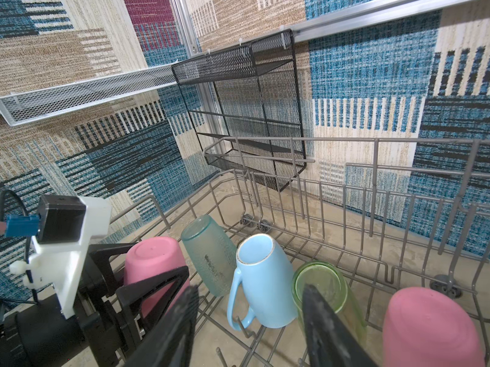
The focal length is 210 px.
<question>Tell me the along-axis distance from the gripper's tips to the light-blue mug.</question>
<answer>Still 125 mm.</answer>
<question>Find how much the pink cup at x=430, y=335 is above or below the end effector axis, per the wrist camera.</question>
<answer>96 mm down in the wrist view.</answer>
<question>how far sideways is the light-blue mug from the tool tip</question>
<answer>21 mm right or so.</answer>
<question>What side-to-side motion aligns the claw with the pink cup at x=430, y=335?</question>
<answer>I'd say 150 mm right.</answer>
